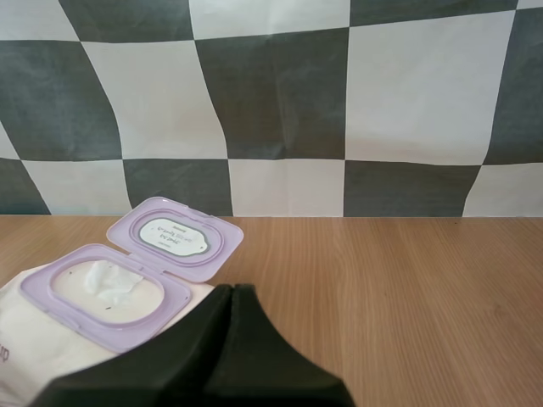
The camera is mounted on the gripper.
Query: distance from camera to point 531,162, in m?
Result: Approximately 0.376 meters
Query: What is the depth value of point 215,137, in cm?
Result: Approximately 43.0 centimeters
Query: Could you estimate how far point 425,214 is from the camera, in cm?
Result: Approximately 44.0 centimeters
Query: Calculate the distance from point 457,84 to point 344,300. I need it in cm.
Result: Approximately 25.4 centimeters
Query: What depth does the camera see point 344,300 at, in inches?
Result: Approximately 12.5 inches
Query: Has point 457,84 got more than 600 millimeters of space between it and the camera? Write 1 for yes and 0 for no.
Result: 0
